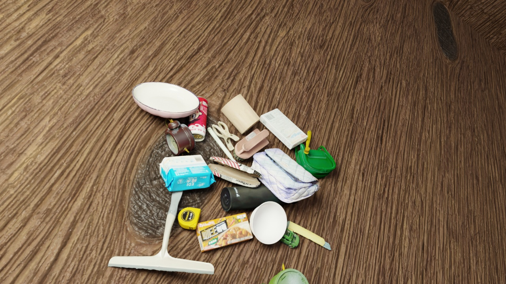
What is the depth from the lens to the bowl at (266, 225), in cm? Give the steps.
Edge pixels: (268, 201), (268, 244)
Actual span across the view ≈ 12.5 cm
Span in pixels = 244 - 201 = 43 px
Focal length ≈ 360 px
Depth = focal length · actual span / span in pixels = 360 · 12.5 / 43 = 104.7 cm
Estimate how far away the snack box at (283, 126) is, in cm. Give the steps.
Edge pixels: (266, 112), (300, 144)
Actual span across the view ≈ 15.7 cm
Span in pixels = √((300 - 266)² + (144 - 112)²) = 47 px
Depth = focal length · actual span / span in pixels = 360 · 15.7 / 47 = 120.3 cm
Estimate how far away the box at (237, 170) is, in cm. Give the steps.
Edge pixels: (208, 164), (260, 183)
Actual span across the view ≈ 16.2 cm
Span in pixels = √((260 - 208)² + (183 - 164)²) = 55 px
Depth = focal length · actual span / span in pixels = 360 · 16.2 / 55 = 106.0 cm
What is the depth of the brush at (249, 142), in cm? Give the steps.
Edge pixels: (236, 155), (268, 131)
Actual span across the view ≈ 12.5 cm
Span in pixels = √((268 - 236)² + (155 - 131)²) = 40 px
Depth = focal length · actual span / span in pixels = 360 · 12.5 / 40 = 112.5 cm
